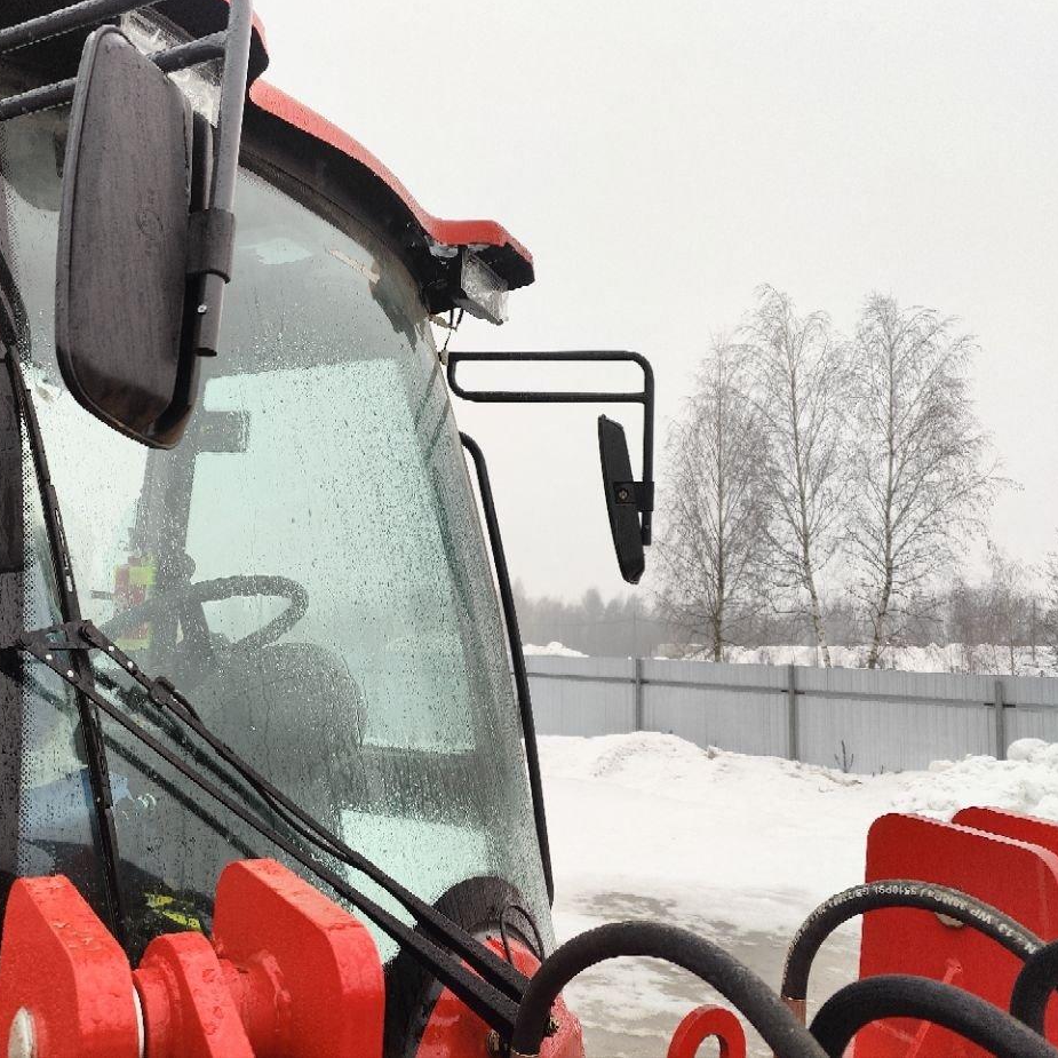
Lengthwise, the black mirror housing @ (128, 246) comes in at around 0.35 metres.
The width across the window wiper @ (423, 940) works out to 0.05 metres.
Checking the window wiper @ (423, 940) against the black mirror housing @ (128, 246), the farther from the camera turns out to be the window wiper.
